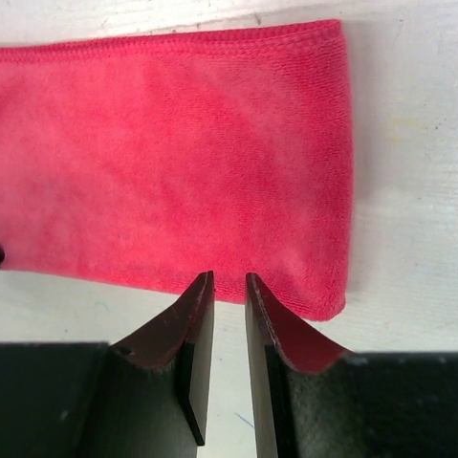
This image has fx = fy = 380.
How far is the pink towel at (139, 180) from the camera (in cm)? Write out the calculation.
Actual size ~ 15.2 cm
Edge pixels: (128, 38), (148, 288)
Apparent size = sqrt((148 - 128)**2 + (288 - 38)**2) = 251 px
Distance from the camera = focal length * actual size / apparent size = 380 * 15.2 / 251 = 23.0 cm
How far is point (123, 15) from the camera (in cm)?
19.1
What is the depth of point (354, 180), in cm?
18.7
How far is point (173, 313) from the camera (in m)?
0.098
